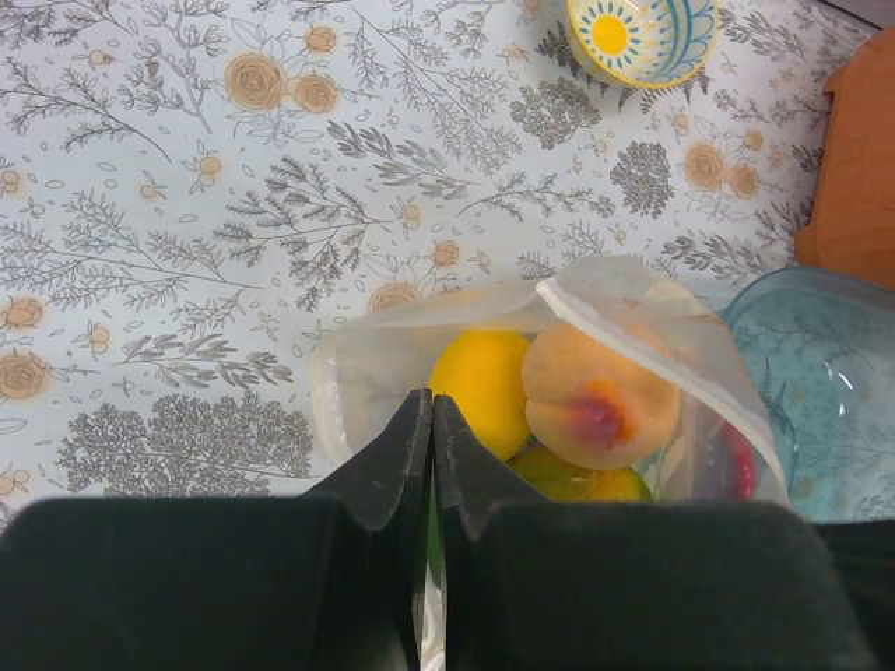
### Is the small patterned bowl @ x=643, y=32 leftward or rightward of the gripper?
That's right.

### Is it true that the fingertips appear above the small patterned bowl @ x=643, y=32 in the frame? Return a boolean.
False.

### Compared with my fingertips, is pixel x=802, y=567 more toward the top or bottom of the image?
Pixel x=802, y=567 is closer to the bottom edge than the fingertips.

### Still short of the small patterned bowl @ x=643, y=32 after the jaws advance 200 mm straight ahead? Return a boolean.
True

